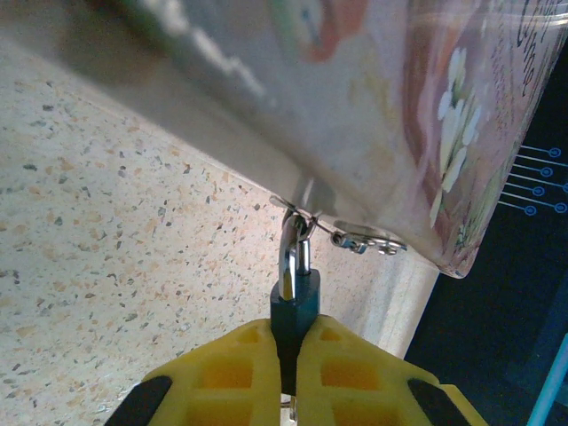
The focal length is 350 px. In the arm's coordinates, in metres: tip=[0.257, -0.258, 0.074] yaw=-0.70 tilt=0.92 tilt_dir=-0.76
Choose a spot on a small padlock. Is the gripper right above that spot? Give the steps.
Small padlock: pixel (295, 303)
Going straight down, the gripper lands at: (155, 253)
Offset right in the picture: about -0.003 m
Offset up in the picture: about 0.017 m (measured parallel to the ground, though from here the point appears below the landing spot)
Picture right, in the arm's axes = (cos(yaw), sin(yaw)) = (cos(-0.70), sin(-0.70)) = (0.765, -0.644)
Picture up, in the arm's axes = (-sin(yaw), cos(yaw)) = (0.644, 0.765)
Move = offset right * picture right + offset up * picture up = -0.003 * (0.765, -0.644) + 0.017 * (0.644, 0.765) = (0.009, 0.015) m
Goal = tip + move = (0.257, -0.258) + (0.009, 0.015) = (0.266, -0.243) m
Distance to move = sqrt(0.009^2 + 0.015^2) = 0.017 m
Lined up (within 0.02 m)? 0.017 < 0.02, so yes
